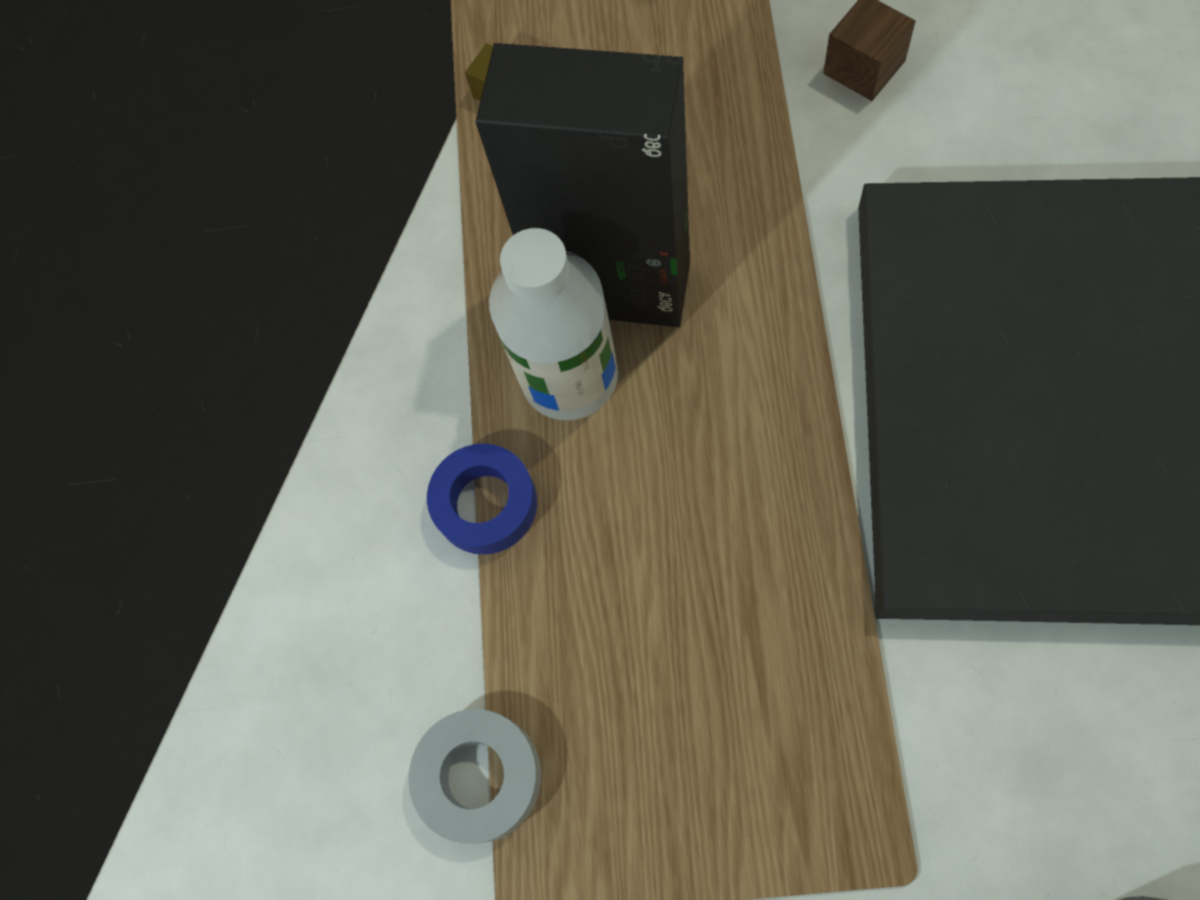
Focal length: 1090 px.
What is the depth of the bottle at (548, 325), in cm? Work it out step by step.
True span ≈ 5.2 cm
Edges: (503, 344), (604, 303)
Span in the image = sqrt((604 - 503)^2 + (344 - 303)^2) = 109 px
Depth = focal length * true span / span in the image = 1090 * 5.2 / 109 = 52.0 cm
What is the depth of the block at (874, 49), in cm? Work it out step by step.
True span ≈ 4.7 cm
Edges: (835, 27), (901, 65)
Span in the image = sqrt((901 - 835)^2 + (65 - 27)^2) = 76 px
Depth = focal length * true span / span in the image = 1090 * 4.7 / 76 = 67.4 cm
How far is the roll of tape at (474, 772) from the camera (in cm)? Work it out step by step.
True span ≈ 6.3 cm
Edges: (474, 709), (474, 843)
Span in the image = 843 - 709 = 134 px
Depth = focal length * true span / span in the image = 1090 * 6.3 / 134 = 51.2 cm
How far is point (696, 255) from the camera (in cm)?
63.7
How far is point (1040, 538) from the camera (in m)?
0.540
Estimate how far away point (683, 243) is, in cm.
57.6
